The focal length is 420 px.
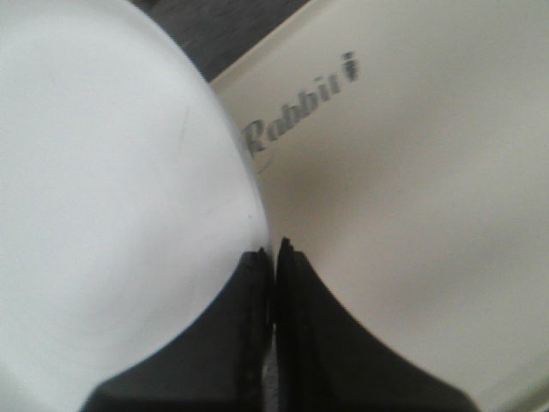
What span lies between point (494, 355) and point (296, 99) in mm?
182

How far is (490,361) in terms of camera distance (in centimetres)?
22.2

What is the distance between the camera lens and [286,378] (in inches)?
3.52

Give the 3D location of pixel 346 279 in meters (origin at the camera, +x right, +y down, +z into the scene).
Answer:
(0.042, 0.054, 0.247)

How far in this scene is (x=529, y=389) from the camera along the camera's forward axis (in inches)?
8.49

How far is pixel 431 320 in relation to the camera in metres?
0.23

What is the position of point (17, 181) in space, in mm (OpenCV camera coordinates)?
(-94, -2, 155)

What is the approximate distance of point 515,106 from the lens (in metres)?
0.24

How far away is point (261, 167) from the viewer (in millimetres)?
270

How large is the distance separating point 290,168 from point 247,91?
6.1 cm

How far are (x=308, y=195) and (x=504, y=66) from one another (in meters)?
0.13

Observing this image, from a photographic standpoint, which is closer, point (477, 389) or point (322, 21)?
point (477, 389)

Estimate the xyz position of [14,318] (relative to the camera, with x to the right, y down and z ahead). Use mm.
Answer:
(-103, 52, 167)

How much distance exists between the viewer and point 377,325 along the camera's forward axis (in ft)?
0.77

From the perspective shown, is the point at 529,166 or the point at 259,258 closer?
the point at 259,258

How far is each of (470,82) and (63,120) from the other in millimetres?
213

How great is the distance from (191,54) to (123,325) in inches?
8.08

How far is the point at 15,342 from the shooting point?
169 mm

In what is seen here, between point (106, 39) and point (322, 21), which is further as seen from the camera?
point (322, 21)

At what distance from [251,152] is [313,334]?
20.4 centimetres

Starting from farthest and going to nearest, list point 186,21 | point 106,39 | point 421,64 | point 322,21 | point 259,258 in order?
1. point 186,21
2. point 322,21
3. point 421,64
4. point 106,39
5. point 259,258

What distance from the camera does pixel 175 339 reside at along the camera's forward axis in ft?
0.24

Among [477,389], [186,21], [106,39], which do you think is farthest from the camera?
[186,21]
